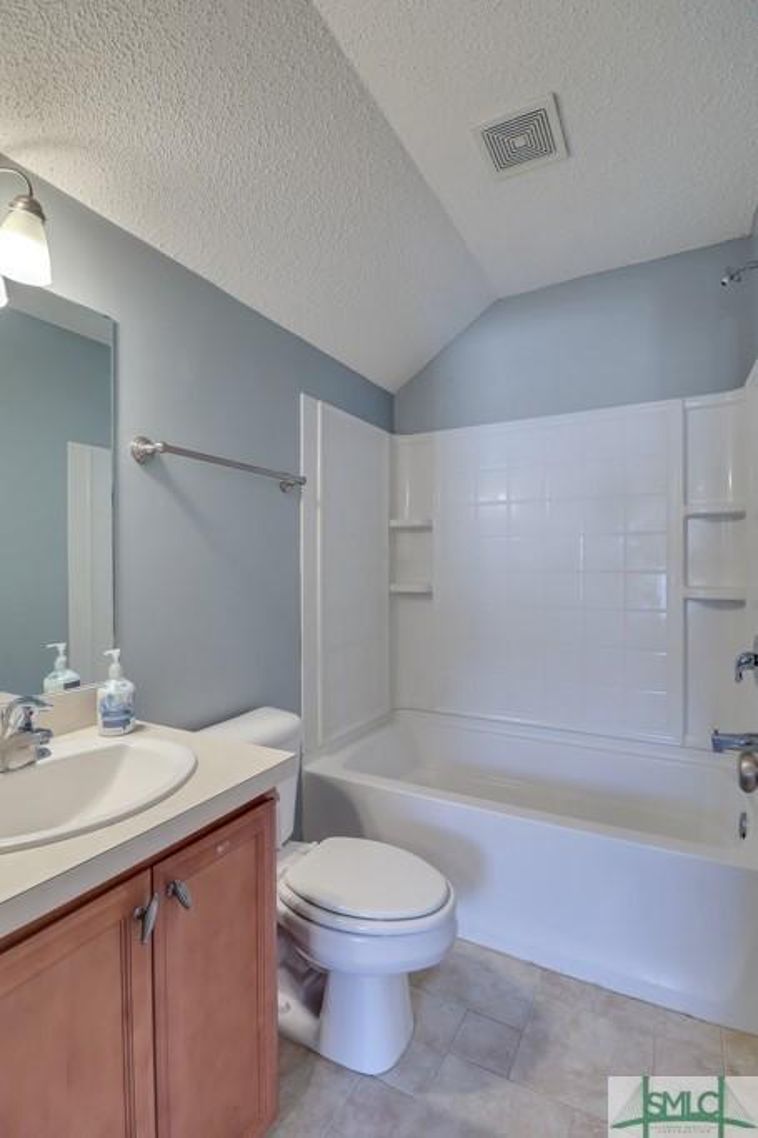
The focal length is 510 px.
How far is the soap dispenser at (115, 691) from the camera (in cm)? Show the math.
Edges: (114, 647), (116, 735)
True size ≈ 20.1 cm
Size in the image = √((116 − 114)² + (735 − 647)²) = 88 px
Distance from the camera = focal length × true size / size in the image = 510 × 20.1 / 88 = 116.5 cm
